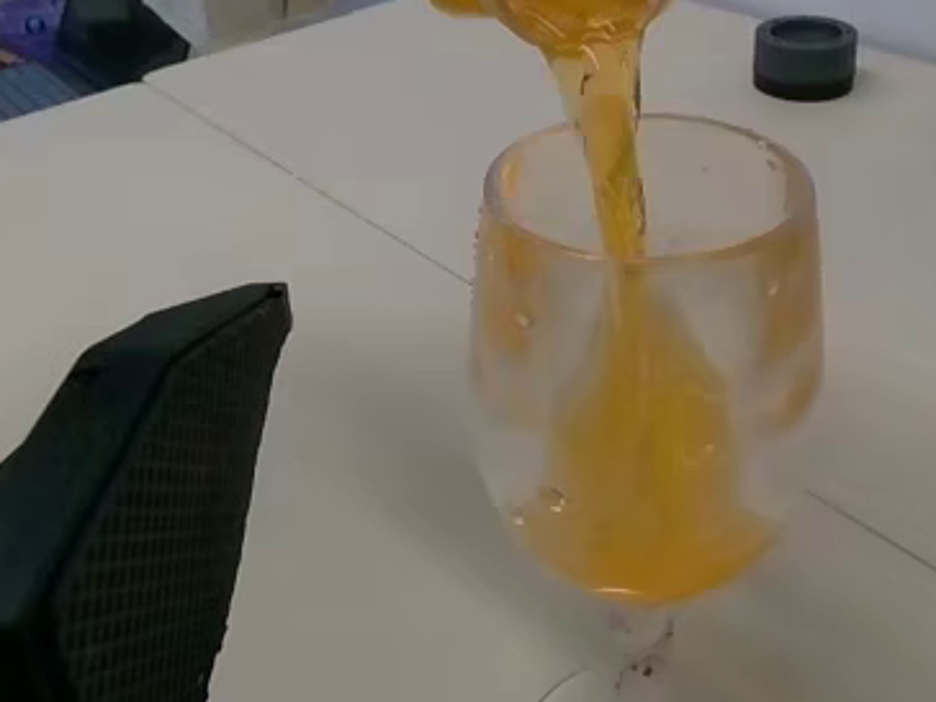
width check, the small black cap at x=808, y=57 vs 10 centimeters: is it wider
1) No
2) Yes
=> 1
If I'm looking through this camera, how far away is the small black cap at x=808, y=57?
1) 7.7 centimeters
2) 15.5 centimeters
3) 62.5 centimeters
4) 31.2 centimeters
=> 3
